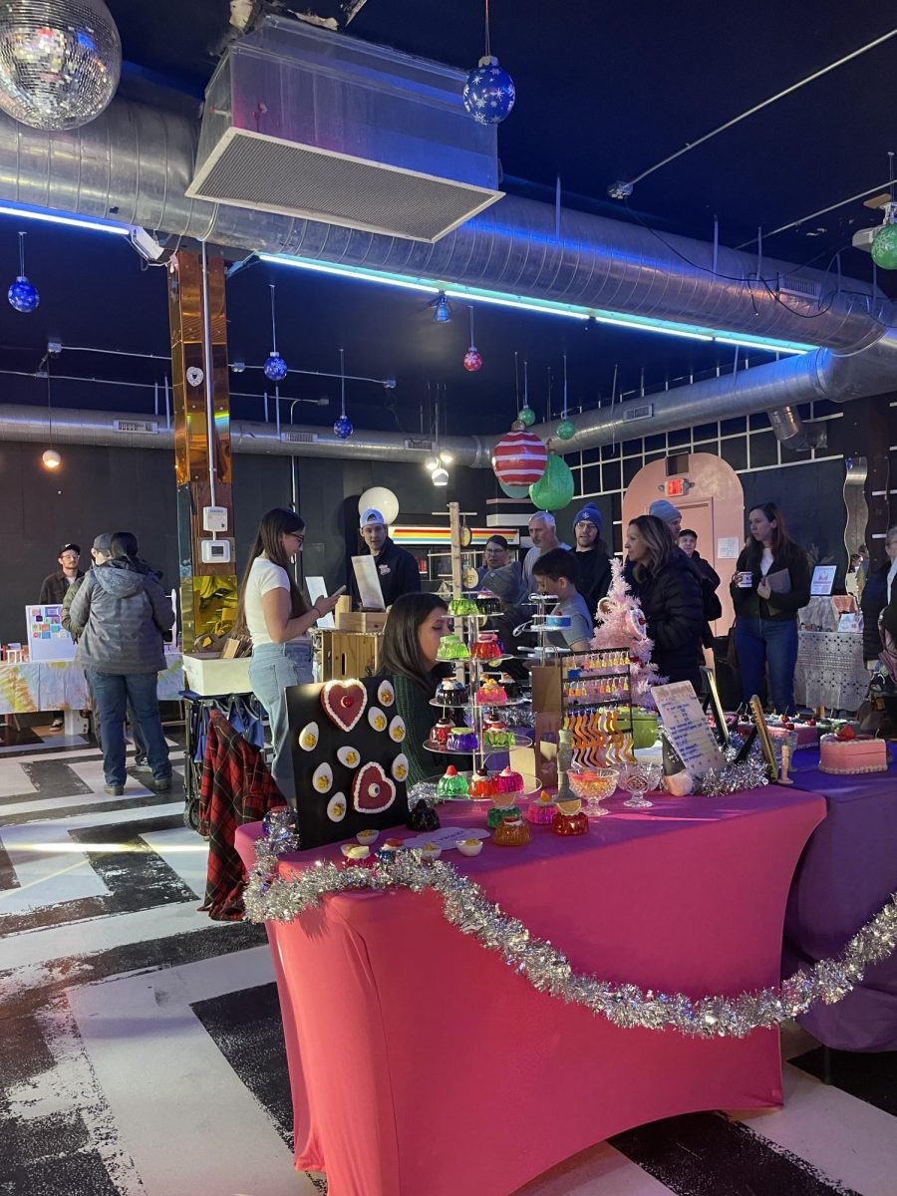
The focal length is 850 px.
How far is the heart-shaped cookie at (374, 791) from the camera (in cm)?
169.6
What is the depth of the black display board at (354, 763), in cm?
165.1
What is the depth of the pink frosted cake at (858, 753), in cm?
217.2
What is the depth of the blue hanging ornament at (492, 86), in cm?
306.4
